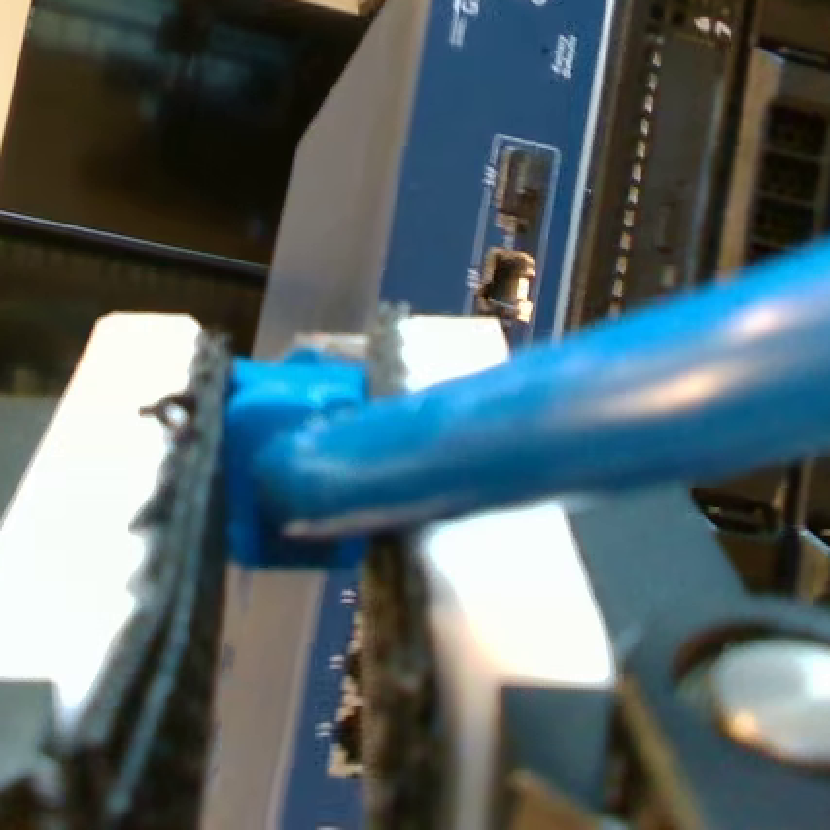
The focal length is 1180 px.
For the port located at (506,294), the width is 1.2 centimetres.
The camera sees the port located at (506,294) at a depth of 27.4 centimetres.
